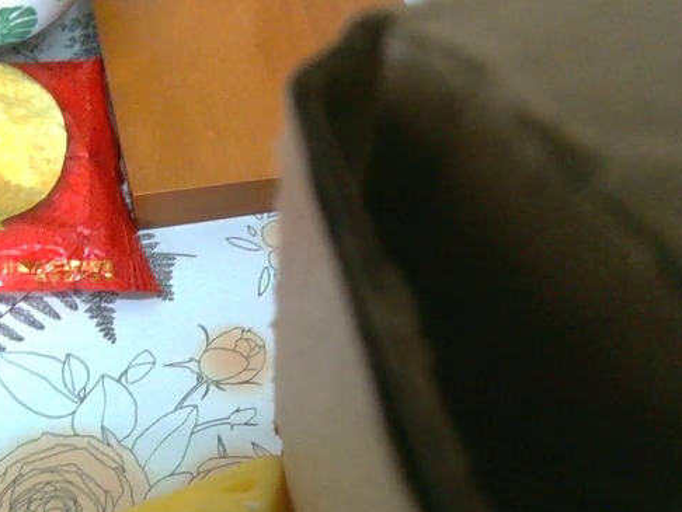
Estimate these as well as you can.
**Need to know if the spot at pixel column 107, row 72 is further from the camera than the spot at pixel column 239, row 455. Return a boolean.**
True

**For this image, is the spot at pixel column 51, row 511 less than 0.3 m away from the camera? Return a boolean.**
True

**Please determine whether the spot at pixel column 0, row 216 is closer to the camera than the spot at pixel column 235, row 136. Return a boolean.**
True

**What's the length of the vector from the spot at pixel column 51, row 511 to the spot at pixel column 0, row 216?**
0.075 m.

